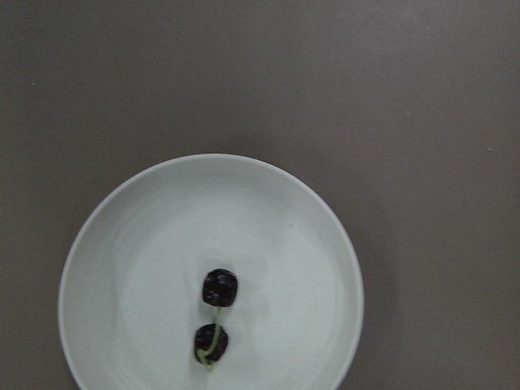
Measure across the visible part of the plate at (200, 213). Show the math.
Real size: about 19.6 cm
Opposite edges: (59, 294), (363, 294)
Size in the image = 363 - 59 = 304 px
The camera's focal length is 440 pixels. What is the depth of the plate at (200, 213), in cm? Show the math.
Depth = focal length * real size / size in the image = 440 * 19.6 / 304 = 28.4 cm
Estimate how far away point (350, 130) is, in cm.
32.0
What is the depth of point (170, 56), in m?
0.32
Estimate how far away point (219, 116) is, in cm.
31.8
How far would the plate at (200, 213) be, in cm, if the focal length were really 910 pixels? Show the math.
Depth = focal length * real size / size in the image = 910 * 19.6 / 304 = 58.7 cm
